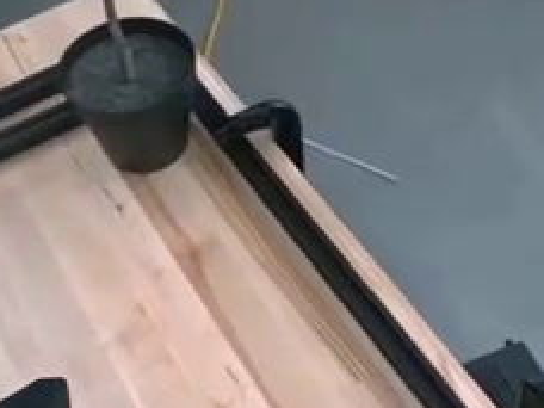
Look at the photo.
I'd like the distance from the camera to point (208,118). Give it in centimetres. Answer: Approx. 75.2 cm.
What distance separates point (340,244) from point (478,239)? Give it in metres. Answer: Approx. 1.120 m.
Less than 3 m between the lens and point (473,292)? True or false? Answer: True.
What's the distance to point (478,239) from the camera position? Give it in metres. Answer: Approx. 1.703 m.
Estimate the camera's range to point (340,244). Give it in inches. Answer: Approx. 25.7 in.
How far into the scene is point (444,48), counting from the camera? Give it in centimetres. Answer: Approx. 208.3 cm.
